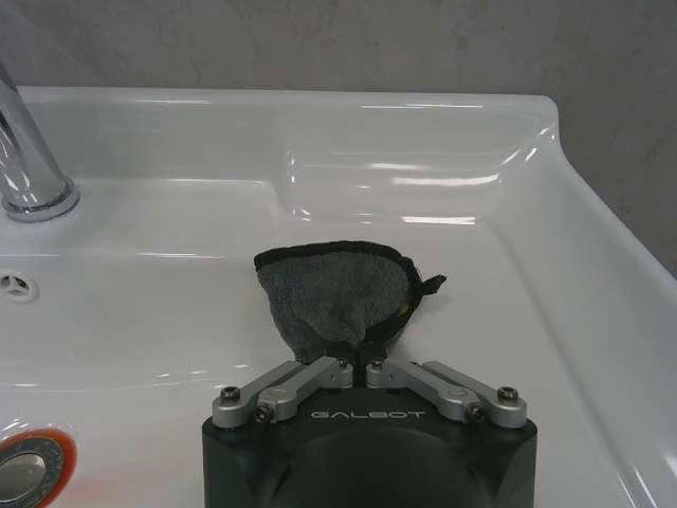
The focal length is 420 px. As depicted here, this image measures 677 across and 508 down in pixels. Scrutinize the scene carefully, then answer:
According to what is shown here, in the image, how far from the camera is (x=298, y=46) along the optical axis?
0.32 m

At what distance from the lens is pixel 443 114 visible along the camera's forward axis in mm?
326

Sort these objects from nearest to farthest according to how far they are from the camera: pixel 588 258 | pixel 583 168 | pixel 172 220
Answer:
1. pixel 588 258
2. pixel 172 220
3. pixel 583 168

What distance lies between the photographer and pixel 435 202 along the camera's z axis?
1.109ft

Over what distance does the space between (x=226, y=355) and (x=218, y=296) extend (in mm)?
42

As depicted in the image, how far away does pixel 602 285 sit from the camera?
245mm

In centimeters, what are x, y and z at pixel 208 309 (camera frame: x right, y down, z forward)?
(-8.8, 3.9, 29.6)

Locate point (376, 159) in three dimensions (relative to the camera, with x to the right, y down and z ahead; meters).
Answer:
(0.036, -0.079, 0.338)

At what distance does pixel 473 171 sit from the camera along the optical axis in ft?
1.11

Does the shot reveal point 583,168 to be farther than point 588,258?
Yes

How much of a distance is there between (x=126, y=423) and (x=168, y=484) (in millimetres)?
56

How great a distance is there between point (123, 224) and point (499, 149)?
30.3cm

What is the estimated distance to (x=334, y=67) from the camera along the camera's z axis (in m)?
0.33

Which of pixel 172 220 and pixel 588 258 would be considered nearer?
pixel 588 258

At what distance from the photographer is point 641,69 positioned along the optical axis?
33.5cm

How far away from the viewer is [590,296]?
0.25m

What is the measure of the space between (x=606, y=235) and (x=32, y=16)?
42.2cm

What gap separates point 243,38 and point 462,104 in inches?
6.95

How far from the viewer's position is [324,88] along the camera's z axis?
0.34 m

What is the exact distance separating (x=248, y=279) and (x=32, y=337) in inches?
6.60

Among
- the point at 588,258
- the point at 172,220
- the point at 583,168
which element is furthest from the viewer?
the point at 583,168

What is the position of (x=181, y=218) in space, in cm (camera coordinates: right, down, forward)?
(-11.7, -2.9, 32.1)
